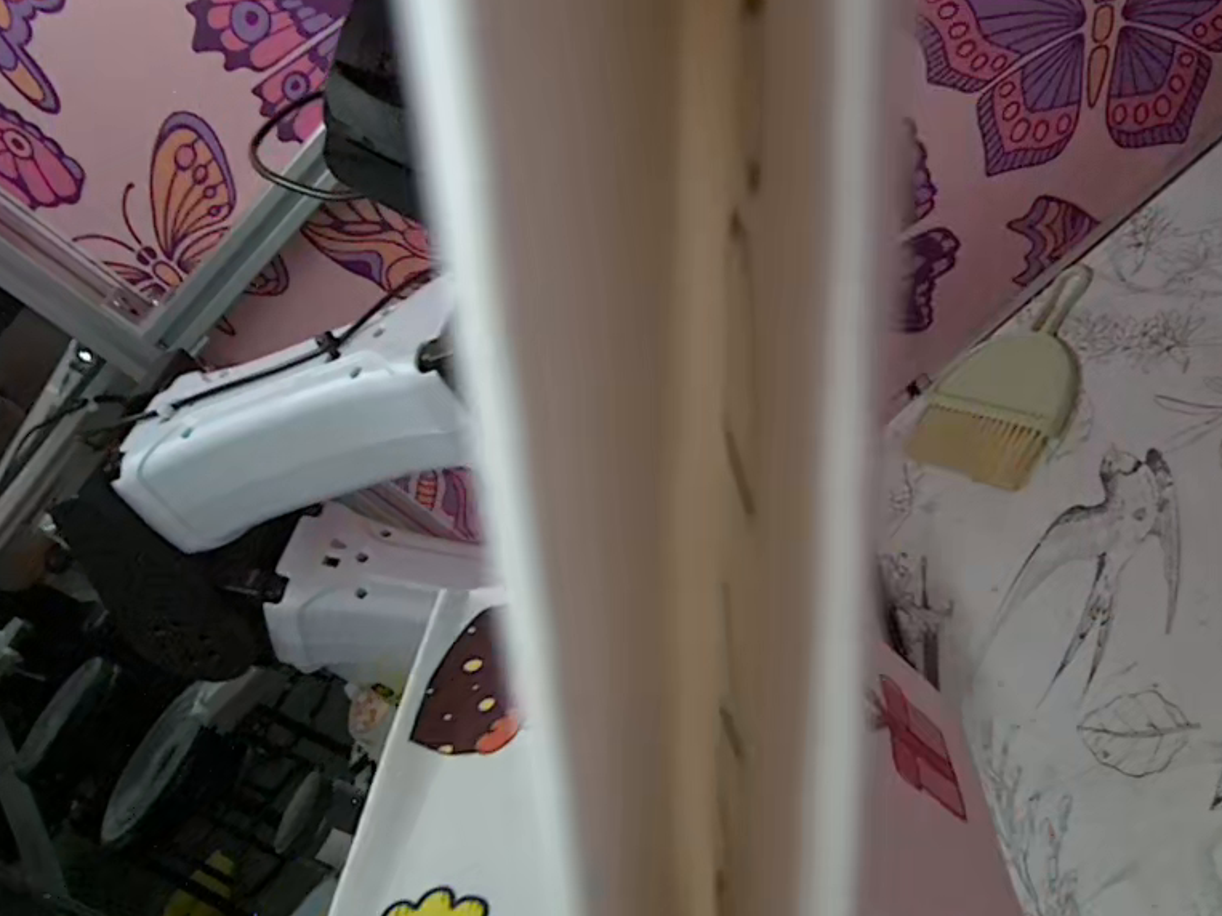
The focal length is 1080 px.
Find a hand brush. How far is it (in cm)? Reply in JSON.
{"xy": [990, 428], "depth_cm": 70.0}
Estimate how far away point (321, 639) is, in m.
0.495
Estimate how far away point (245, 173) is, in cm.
71.8
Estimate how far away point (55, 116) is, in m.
0.688
